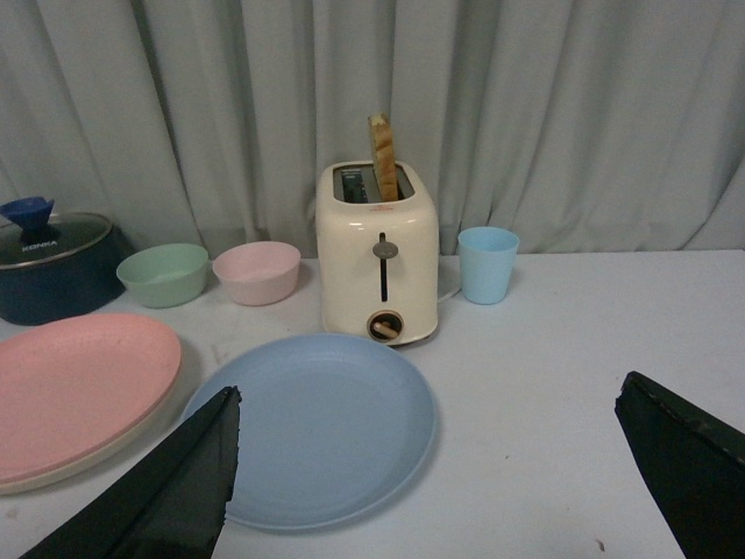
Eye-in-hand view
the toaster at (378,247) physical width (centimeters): 12.7
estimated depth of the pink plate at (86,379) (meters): 0.488
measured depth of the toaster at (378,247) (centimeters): 44.8
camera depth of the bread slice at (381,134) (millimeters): 498
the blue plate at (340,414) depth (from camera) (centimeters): 44.1
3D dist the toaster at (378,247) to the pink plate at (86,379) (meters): 0.340
